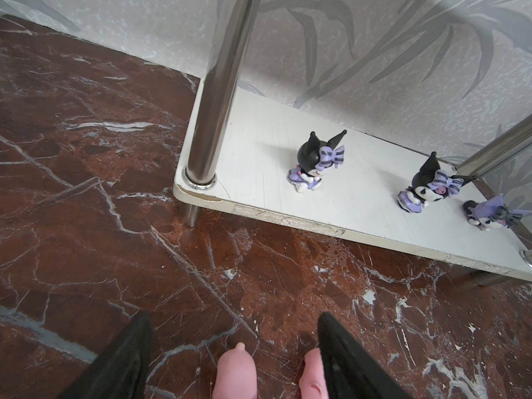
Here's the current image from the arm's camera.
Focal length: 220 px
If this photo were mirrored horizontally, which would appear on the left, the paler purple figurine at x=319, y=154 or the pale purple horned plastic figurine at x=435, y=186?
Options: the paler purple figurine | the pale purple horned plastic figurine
the pale purple horned plastic figurine

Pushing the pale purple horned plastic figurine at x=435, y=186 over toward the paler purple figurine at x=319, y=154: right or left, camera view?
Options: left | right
left

